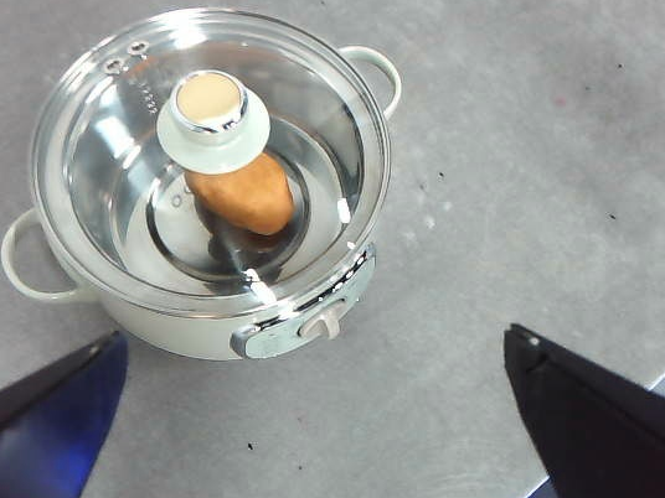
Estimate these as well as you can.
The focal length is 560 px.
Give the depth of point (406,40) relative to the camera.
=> about 612 mm
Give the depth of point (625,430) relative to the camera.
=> about 92 mm
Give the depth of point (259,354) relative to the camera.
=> about 407 mm
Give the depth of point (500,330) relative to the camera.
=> about 499 mm
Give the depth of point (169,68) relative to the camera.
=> about 424 mm
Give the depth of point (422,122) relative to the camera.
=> about 575 mm
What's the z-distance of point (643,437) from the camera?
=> about 88 mm
